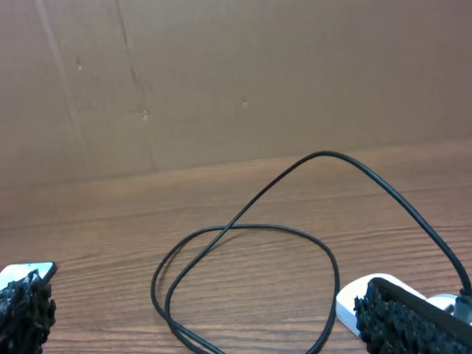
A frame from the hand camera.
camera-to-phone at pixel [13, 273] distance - 40.7 cm
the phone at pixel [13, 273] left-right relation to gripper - left
